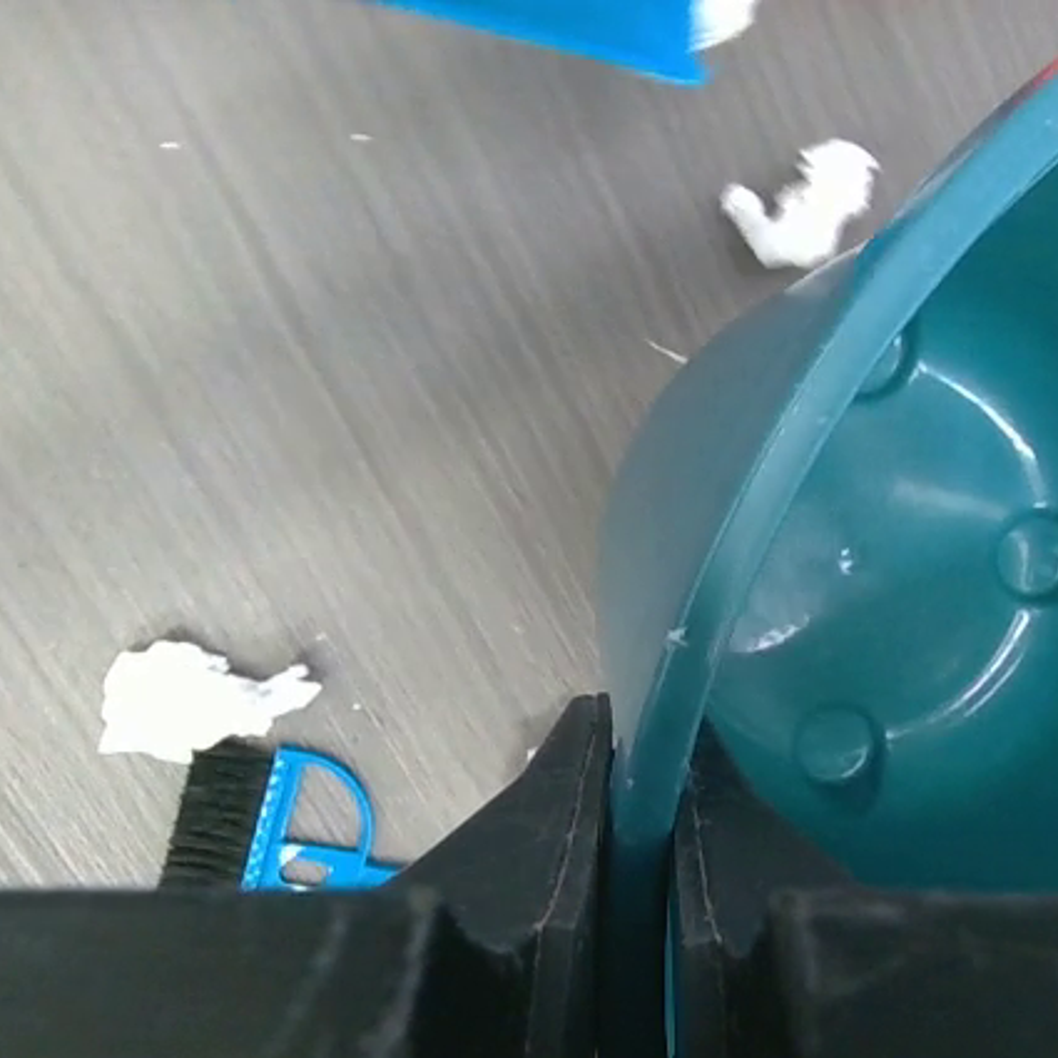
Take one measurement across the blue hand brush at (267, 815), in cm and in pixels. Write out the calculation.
True size: about 7.8 cm
Edge pixels: (181, 811), (372, 822)
Size in pixels = sqrt((372 - 181)^2 + (822 - 811)^2) = 191 px
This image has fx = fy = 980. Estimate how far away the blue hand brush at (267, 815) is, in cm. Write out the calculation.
Distance = focal length * true size / size in pixels = 980 * 7.8 / 191 = 40.0 cm
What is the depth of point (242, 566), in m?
0.41
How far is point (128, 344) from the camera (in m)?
0.38
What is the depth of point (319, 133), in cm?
39.5
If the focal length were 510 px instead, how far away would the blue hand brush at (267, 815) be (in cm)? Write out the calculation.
Distance = focal length * true size / size in pixels = 510 * 7.8 / 191 = 20.8 cm
